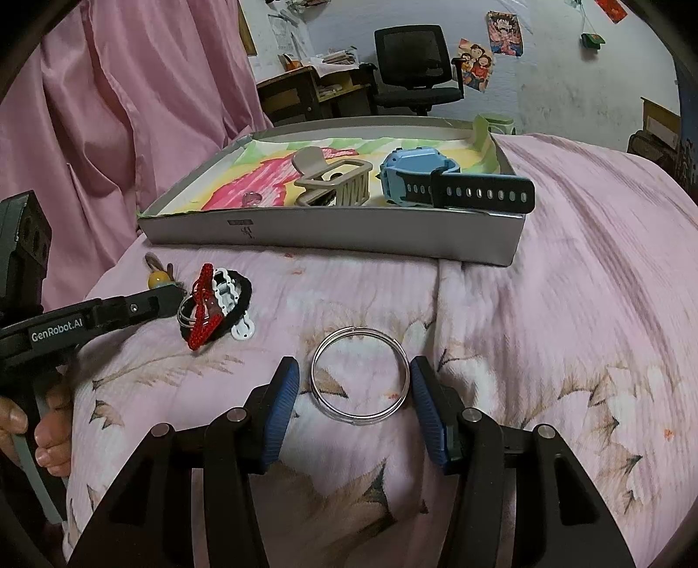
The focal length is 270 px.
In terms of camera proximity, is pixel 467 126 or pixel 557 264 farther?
pixel 467 126

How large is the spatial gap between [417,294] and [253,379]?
8.9cm

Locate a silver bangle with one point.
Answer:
[361,376]

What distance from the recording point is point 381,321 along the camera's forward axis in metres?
0.125

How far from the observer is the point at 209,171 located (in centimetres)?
30.7

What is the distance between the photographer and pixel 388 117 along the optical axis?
12.03 inches

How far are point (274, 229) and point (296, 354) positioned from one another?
9.1cm

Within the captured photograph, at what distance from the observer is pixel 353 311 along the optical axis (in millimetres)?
132

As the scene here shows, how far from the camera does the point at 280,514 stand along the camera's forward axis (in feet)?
0.230

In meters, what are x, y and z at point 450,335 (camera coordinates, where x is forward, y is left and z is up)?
(0.109, -0.043, -0.017)

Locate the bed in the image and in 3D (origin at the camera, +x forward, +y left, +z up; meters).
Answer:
(567, 328), at (0.098, -0.105, -0.016)

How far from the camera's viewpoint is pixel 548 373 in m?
0.086

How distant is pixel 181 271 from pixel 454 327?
19.2 centimetres

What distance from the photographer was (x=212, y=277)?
14.4 cm

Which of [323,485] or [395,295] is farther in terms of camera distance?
[395,295]

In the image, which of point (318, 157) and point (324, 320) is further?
point (318, 157)

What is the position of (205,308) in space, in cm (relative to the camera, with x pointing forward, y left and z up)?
(13.4, 8.1, -0.8)

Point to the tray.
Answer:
[332,227]

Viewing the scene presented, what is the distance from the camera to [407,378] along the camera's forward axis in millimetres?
104

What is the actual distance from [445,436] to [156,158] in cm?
83.5
